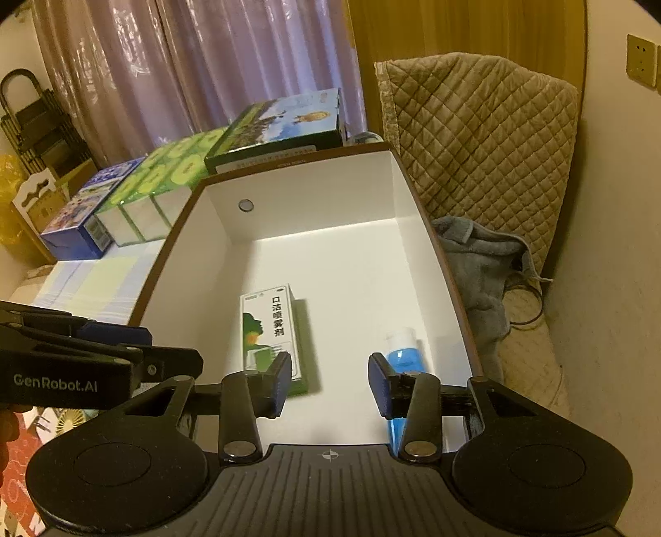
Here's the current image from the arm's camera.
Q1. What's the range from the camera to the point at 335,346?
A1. 29.9 cm

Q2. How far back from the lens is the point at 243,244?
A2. 43.0 cm

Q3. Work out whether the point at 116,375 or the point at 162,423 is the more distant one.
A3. the point at 116,375

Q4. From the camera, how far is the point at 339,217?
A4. 40.5 cm

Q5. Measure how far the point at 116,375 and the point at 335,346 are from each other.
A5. 22.2 cm

